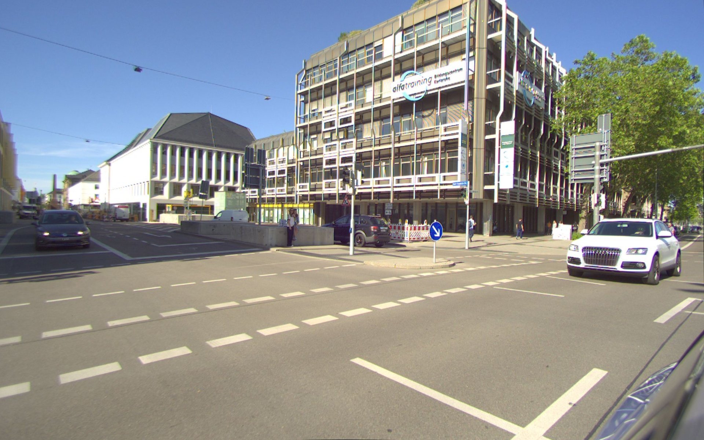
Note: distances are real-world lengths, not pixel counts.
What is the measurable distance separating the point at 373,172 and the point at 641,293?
3712 cm

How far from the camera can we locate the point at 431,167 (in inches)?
1354

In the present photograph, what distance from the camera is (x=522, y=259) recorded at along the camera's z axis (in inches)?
559

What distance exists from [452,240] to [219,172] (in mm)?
57336

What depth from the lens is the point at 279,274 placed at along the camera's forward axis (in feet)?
30.3

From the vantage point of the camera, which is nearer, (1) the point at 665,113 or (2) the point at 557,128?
(1) the point at 665,113

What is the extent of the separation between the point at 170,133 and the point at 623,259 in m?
66.8

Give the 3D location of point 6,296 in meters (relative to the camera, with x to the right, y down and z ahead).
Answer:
(-6.38, 1.45, 6.82)

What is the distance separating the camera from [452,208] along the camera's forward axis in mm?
42593

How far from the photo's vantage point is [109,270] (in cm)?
990

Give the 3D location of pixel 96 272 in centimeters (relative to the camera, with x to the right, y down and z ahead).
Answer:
(-663, 143, 963)

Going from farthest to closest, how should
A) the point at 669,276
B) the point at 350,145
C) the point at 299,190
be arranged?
the point at 299,190 → the point at 350,145 → the point at 669,276

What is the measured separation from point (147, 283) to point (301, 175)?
43508mm

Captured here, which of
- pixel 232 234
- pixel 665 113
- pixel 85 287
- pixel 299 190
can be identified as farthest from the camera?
pixel 299 190

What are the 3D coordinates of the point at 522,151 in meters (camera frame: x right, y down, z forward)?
(15.79, -5.60, 32.76)

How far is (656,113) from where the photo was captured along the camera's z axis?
31067 mm

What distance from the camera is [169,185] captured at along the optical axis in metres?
61.8

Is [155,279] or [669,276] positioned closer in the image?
[155,279]

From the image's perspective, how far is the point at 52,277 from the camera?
8896 mm

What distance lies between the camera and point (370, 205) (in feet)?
169

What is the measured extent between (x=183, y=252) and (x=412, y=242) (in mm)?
13342

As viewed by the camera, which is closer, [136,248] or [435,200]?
[136,248]

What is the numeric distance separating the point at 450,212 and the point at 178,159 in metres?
46.5
